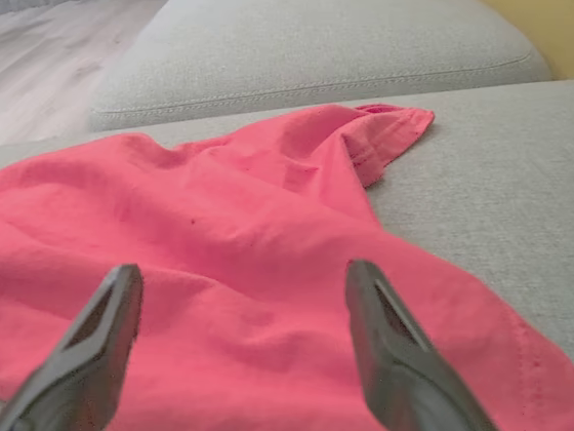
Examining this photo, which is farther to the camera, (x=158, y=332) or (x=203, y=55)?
(x=203, y=55)

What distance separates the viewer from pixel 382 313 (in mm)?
92

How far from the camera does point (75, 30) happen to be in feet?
8.716

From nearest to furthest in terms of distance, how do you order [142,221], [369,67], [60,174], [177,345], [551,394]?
[551,394], [177,345], [142,221], [60,174], [369,67]

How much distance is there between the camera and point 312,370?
17.6 centimetres

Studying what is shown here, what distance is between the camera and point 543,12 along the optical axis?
0.643 m

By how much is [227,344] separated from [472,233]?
13.0 centimetres

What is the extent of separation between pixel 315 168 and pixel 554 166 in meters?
0.131

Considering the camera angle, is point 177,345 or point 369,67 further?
point 369,67

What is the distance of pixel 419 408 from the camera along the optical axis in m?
0.074

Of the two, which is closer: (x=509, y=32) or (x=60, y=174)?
(x=60, y=174)

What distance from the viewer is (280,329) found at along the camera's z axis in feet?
0.607

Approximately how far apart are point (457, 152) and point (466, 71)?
0.314m

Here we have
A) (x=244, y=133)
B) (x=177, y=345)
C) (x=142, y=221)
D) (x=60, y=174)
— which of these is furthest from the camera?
(x=244, y=133)

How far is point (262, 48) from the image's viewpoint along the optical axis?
0.627m

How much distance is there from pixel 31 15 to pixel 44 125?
2202mm

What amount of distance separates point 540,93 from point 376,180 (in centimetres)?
18.9

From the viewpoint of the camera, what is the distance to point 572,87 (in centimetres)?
40.5

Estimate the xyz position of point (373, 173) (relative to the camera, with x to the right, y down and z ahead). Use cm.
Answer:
(4.7, -2.2, 28.3)

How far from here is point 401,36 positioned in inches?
24.28

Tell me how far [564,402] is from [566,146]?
19.8 centimetres

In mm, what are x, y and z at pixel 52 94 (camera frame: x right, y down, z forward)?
(-842, -435, 1765)

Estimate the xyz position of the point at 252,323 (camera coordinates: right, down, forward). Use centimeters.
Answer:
(-1.3, 4.2, 19.1)
